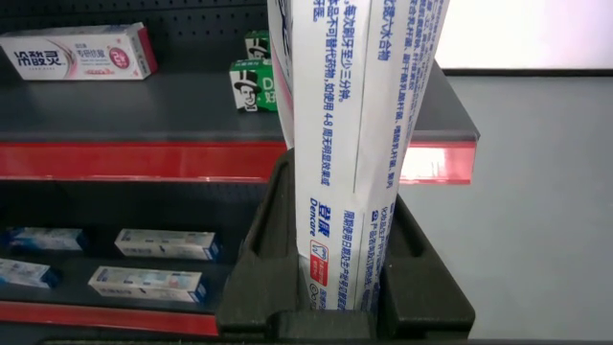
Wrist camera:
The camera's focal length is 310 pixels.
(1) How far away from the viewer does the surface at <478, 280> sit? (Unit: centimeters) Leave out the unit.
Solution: 110.7
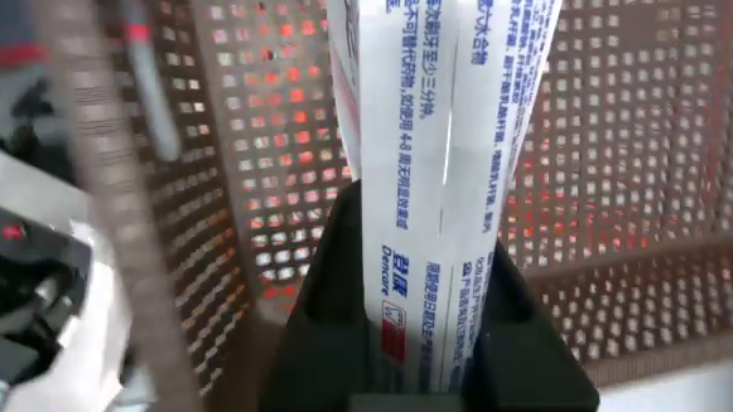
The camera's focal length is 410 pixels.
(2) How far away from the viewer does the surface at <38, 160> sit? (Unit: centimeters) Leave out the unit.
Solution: 65.6
